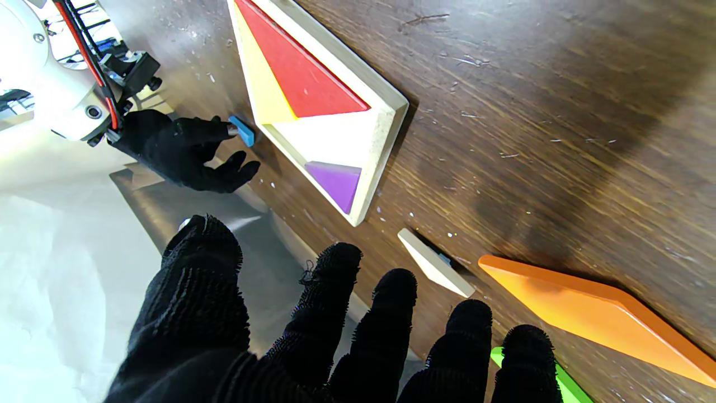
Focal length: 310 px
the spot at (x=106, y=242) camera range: 23.0 in
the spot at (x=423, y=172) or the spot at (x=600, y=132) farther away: the spot at (x=423, y=172)
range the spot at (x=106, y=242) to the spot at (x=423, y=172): 25.8 in
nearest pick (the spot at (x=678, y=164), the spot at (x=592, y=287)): the spot at (x=678, y=164)
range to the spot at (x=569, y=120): 4.2 in
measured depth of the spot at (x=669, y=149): 3.6 in
